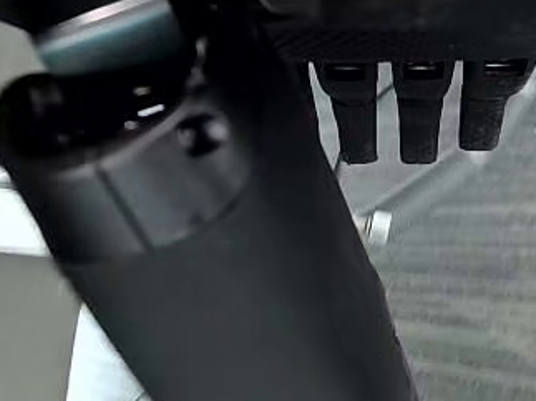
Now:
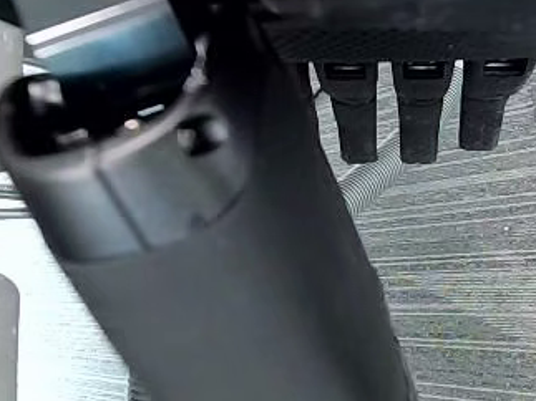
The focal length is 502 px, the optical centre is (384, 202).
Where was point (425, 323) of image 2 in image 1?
[456, 350]
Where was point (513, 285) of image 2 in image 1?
out of view
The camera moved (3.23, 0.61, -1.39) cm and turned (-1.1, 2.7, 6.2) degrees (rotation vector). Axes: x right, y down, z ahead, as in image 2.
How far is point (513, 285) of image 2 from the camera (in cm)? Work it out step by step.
Same point in image 1: out of view, so can't triangulate
Estimated depth ≈ 65.5 cm
